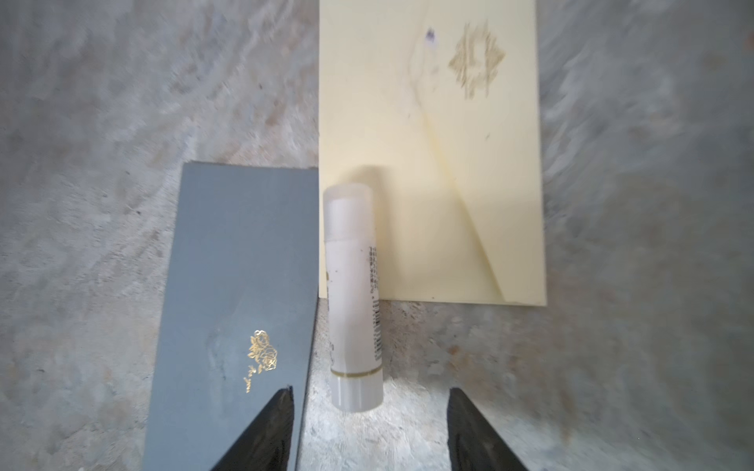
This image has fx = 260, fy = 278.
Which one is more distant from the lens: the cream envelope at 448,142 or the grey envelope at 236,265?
the grey envelope
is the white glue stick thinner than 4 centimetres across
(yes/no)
yes
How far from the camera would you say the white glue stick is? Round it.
13 centimetres
